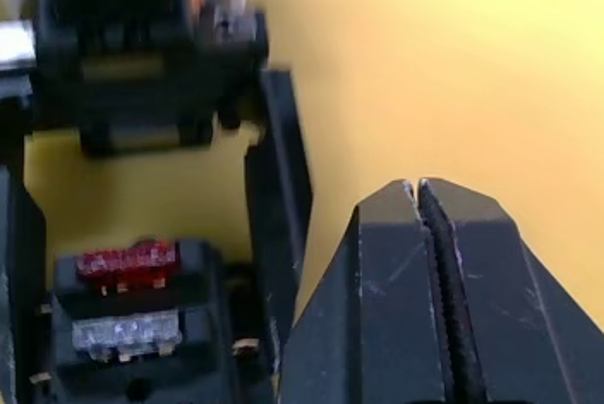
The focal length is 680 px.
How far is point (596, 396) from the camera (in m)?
0.06
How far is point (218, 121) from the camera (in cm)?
18.7
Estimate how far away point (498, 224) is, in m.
0.08
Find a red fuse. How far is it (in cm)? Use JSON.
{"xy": [146, 263], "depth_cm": 12.7}
